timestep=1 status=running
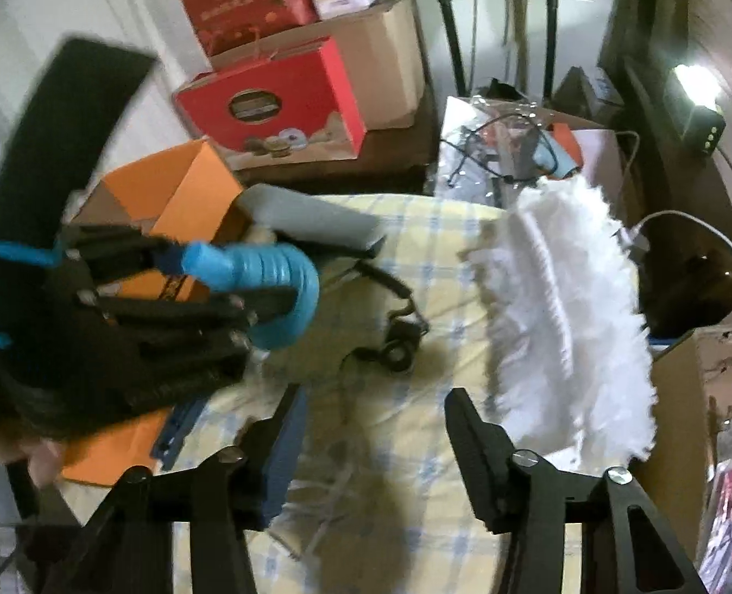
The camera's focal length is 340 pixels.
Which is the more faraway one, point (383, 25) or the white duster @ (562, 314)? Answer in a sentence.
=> As for point (383, 25) and the white duster @ (562, 314), the farther away is point (383, 25).
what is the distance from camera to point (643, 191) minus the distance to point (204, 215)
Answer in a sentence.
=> With point (204, 215) set to zero depth, point (643, 191) sits at 12.1 centimetres.
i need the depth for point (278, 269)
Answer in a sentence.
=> The estimated depth of point (278, 269) from the camera is 15.4 centimetres.
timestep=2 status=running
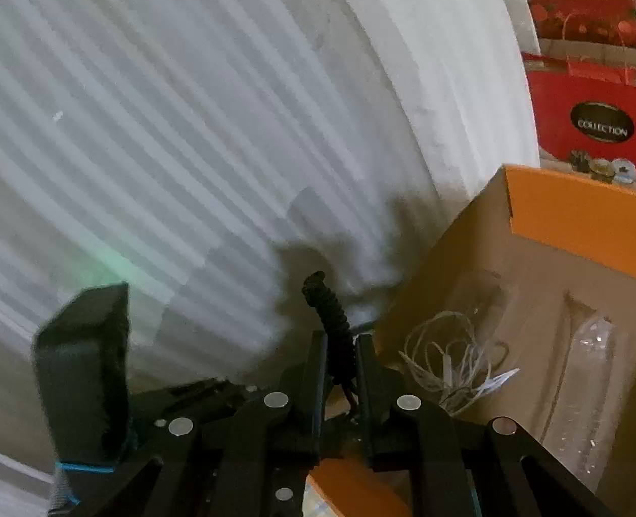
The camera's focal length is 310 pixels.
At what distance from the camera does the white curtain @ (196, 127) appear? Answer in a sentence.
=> The distance between the camera and the white curtain @ (196, 127) comes out to 25.4 centimetres.
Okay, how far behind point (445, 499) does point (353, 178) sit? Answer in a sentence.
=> Point (353, 178) sits deeper in the scene than point (445, 499), by 28.5 centimetres.
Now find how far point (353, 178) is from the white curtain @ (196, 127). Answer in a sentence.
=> The white curtain @ (196, 127) and point (353, 178) sit about 17.2 centimetres from each other.
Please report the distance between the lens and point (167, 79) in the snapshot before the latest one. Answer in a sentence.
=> From the lens, point (167, 79) in the snapshot before the latest one is about 47.8 centimetres away.
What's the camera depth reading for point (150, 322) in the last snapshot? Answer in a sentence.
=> Point (150, 322) in the last snapshot appears at a camera distance of 33.8 centimetres.
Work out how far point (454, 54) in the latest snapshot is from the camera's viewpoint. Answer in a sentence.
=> Point (454, 54) in the latest snapshot has a depth from the camera of 23.6 centimetres.
